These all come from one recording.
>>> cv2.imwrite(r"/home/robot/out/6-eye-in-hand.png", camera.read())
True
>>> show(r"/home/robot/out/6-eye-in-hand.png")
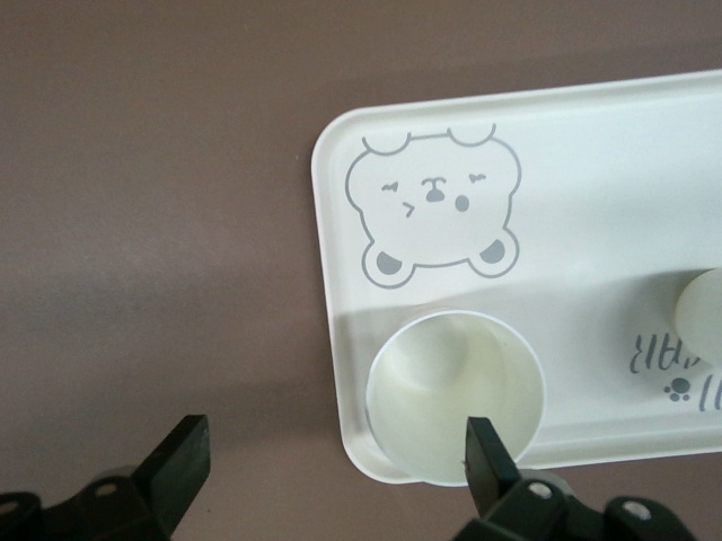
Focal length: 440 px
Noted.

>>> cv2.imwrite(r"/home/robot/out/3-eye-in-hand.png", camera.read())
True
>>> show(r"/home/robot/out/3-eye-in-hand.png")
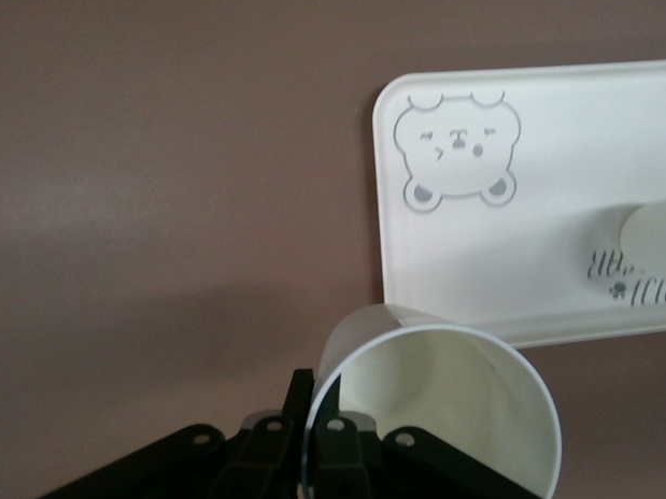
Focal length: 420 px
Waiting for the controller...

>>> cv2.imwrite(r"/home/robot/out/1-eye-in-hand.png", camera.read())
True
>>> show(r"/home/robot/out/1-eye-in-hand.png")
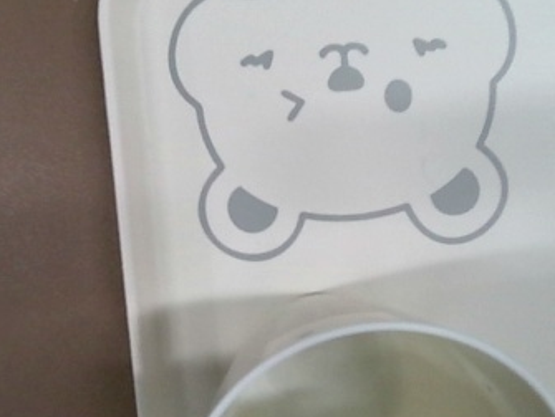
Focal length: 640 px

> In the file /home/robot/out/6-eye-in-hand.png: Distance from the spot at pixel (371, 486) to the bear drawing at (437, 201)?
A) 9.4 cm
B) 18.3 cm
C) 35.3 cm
B)
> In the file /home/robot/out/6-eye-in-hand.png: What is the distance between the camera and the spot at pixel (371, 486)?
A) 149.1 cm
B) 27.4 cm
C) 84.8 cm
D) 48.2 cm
B)
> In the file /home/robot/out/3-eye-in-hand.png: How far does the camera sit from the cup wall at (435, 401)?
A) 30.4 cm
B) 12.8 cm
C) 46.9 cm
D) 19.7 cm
D)
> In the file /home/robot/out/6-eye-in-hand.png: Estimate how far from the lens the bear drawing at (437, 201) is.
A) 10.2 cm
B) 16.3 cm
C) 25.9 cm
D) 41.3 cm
C)
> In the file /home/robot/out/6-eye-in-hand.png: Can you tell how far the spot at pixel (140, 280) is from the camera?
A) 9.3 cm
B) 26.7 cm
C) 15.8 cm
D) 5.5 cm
B)
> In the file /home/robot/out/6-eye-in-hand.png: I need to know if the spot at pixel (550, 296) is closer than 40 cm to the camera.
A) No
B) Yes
B)
